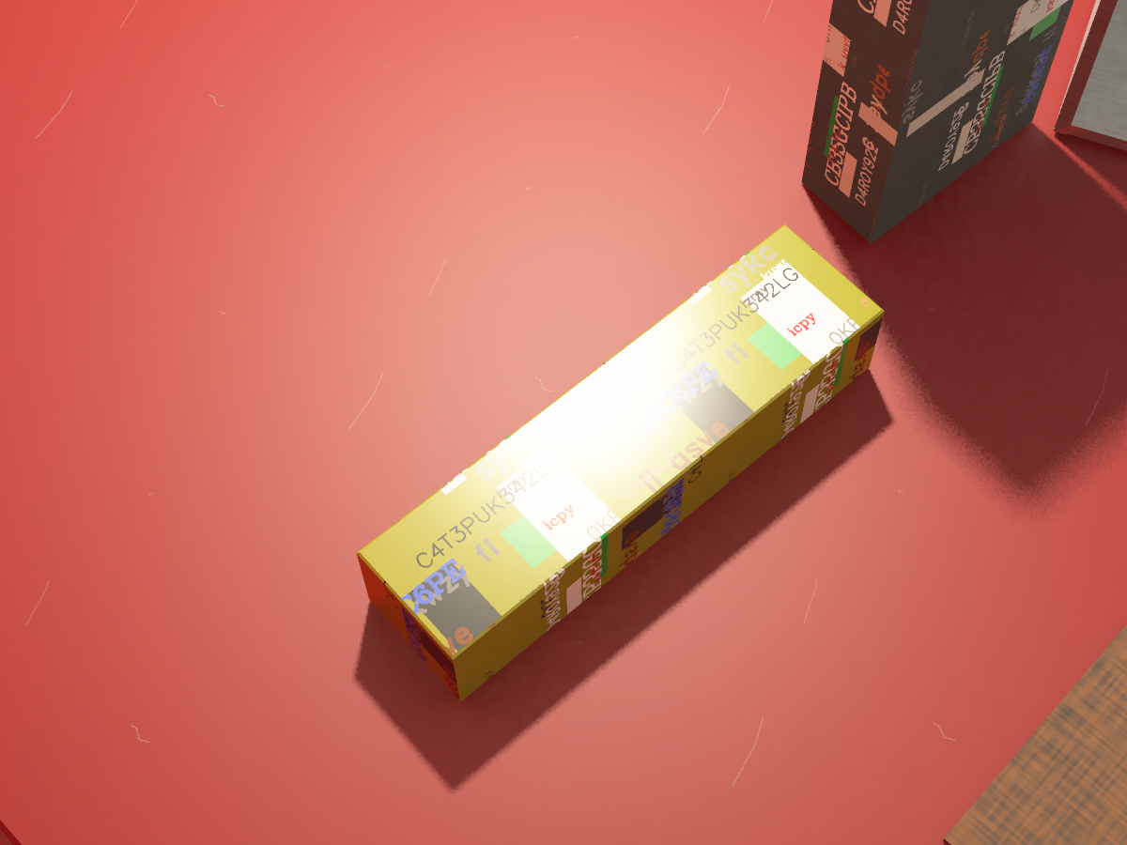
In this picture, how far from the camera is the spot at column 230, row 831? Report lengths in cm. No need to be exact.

56 centimetres.

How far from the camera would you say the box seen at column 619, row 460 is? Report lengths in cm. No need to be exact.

58 centimetres.

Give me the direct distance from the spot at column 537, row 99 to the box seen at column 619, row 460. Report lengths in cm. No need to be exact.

19 centimetres.

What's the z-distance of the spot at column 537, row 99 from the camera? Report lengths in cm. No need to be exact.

70 centimetres.

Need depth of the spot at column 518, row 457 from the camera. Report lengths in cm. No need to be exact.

58 centimetres.

